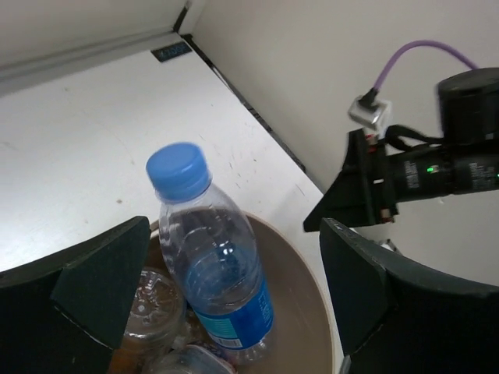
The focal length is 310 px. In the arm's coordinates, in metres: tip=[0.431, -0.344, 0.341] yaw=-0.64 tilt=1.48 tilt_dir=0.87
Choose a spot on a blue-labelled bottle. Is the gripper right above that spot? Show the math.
Blue-labelled bottle: at (207, 238)
Spot straight below the gripper: (184, 258)
Gap right in the image ≈ 0.006 m
Gap up in the image ≈ 0.010 m
Image right, in the arm's axes = (cos(yaw), sin(yaw)) = (cos(-0.64), sin(-0.64)) = (0.802, -0.597)
Image up, in the arm's axes = (-sin(yaw), cos(yaw)) = (0.597, 0.802)
Move = gap right × image right + gap up × image up = 0.006 × (0.802, -0.597) + 0.010 × (0.597, 0.802) = (0.011, 0.004) m
Goal = tip + move = (0.431, -0.344) + (0.011, 0.004) = (0.442, -0.340) m
Length of the move = √(0.011² + 0.004²) = 0.012 m
Lined up (within 0.02 m)? 0.012 < 0.02, so yes
